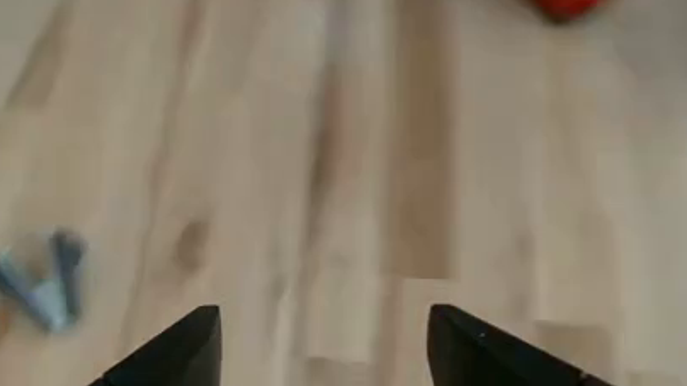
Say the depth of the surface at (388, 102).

around 369 millimetres

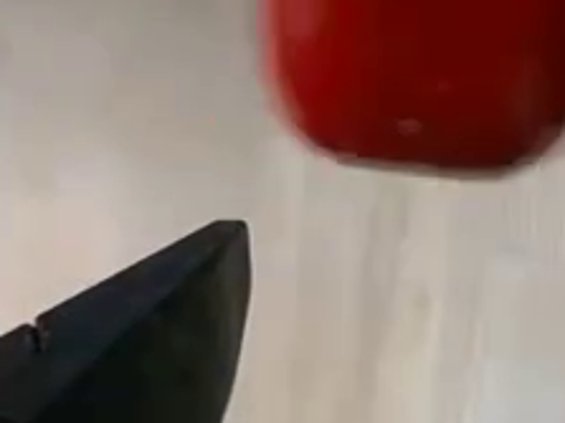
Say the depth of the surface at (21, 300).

around 230 millimetres

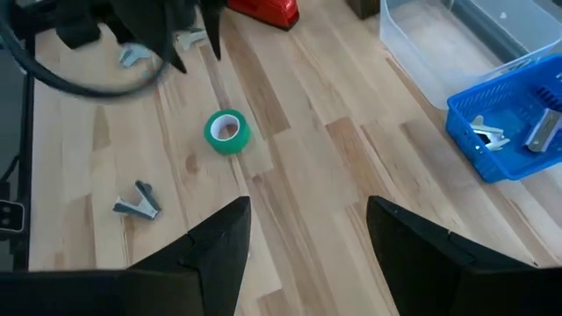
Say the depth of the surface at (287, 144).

around 407 millimetres

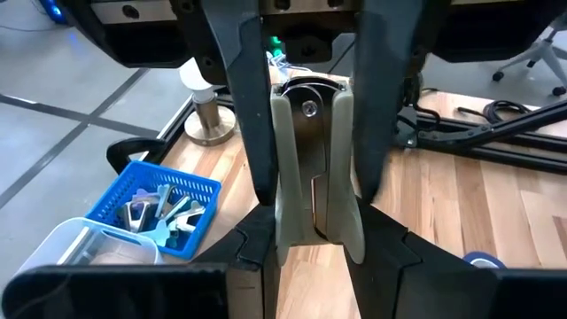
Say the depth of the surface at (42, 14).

around 2927 millimetres

